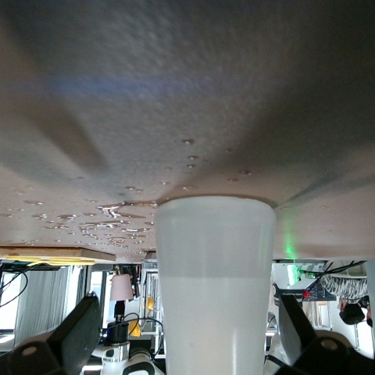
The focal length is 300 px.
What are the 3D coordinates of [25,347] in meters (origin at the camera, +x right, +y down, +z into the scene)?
(-0.055, 0.055, 0.107)

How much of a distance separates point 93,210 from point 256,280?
109 millimetres

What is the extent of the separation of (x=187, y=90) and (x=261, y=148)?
0.123ft

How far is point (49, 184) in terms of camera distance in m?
0.137

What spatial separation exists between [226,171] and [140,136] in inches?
1.58

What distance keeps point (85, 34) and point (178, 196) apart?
0.109m

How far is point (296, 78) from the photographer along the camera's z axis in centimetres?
5.9

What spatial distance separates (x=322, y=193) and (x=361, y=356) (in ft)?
0.232

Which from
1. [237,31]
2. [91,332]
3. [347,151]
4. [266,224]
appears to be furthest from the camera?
[266,224]

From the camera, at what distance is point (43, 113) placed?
0.245ft

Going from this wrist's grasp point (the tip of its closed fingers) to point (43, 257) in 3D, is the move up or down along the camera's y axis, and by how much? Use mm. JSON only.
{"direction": "down", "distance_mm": 67}

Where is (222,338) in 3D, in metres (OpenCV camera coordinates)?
(0.017, 0.073, 0.143)

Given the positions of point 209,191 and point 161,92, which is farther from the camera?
point 209,191

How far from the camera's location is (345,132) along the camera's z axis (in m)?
0.079

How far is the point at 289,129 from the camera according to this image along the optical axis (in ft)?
0.261

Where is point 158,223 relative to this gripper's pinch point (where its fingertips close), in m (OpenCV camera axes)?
(-0.018, -0.040, 0.012)

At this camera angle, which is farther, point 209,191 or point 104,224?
point 104,224

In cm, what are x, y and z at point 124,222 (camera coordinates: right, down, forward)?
(-4.9, 2.8, 24.4)

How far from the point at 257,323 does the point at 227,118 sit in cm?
12.0

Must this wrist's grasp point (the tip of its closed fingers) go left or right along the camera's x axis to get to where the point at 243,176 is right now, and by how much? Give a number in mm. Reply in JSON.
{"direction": "right", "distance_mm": 21}

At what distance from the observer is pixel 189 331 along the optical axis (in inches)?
5.87

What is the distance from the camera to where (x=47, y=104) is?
0.231ft

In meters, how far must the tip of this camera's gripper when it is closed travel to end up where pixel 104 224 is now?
0.121

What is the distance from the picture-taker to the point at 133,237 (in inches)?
14.18

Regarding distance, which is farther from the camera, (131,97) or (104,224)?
(104,224)

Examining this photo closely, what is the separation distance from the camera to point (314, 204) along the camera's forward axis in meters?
0.165

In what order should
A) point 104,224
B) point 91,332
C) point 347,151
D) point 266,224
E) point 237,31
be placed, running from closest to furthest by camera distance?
point 237,31, point 347,151, point 91,332, point 266,224, point 104,224
